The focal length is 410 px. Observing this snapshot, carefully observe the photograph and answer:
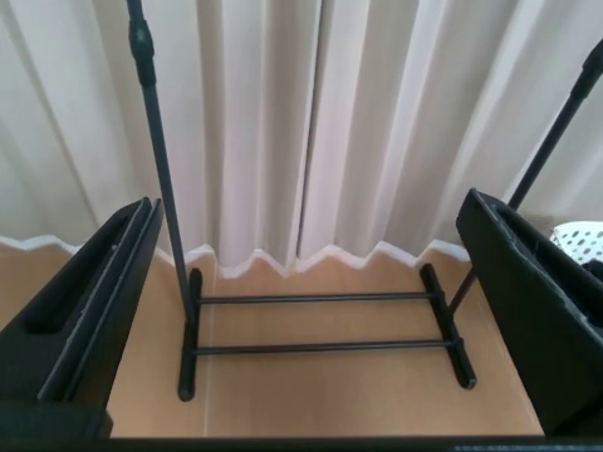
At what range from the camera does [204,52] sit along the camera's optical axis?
84.9 centimetres

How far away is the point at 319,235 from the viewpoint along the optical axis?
1.308 m

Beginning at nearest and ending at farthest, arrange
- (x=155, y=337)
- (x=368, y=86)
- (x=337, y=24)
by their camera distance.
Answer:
(x=337, y=24) < (x=368, y=86) < (x=155, y=337)

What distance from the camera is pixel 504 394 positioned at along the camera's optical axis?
3.667 ft

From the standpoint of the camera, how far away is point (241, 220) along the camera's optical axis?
120.9cm

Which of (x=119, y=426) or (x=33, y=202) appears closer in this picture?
(x=119, y=426)

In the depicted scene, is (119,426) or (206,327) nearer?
(119,426)

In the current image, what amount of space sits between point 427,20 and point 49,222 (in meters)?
1.201

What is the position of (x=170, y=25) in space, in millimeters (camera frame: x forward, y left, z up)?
(808, 265, 405)

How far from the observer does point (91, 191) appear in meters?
1.080

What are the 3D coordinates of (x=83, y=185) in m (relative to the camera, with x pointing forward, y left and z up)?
(1.054, 0.580, 0.109)

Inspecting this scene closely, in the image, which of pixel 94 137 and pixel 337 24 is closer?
pixel 337 24

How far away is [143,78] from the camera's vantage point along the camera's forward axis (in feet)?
2.002

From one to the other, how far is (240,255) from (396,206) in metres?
0.518

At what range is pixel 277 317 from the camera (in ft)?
4.031

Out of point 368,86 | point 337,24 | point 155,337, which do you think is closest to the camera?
point 337,24

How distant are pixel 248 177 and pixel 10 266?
86.3 centimetres

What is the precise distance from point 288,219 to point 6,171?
792 mm

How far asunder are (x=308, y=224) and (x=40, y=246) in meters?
0.907

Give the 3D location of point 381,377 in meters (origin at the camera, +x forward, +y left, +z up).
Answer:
(1.124, -0.215, -0.411)

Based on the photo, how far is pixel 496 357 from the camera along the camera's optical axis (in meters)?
1.193

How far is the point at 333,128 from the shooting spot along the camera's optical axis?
101.4 cm

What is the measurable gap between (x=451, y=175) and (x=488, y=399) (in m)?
0.607
